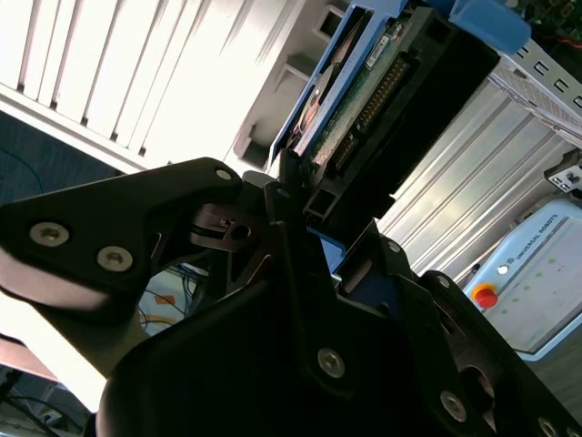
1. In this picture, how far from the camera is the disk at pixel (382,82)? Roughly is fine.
~11 cm
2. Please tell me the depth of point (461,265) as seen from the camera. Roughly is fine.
~57 cm
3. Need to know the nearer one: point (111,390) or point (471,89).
point (111,390)
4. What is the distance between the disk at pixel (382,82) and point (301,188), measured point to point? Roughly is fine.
~5 cm
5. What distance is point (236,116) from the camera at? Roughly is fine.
~46 cm
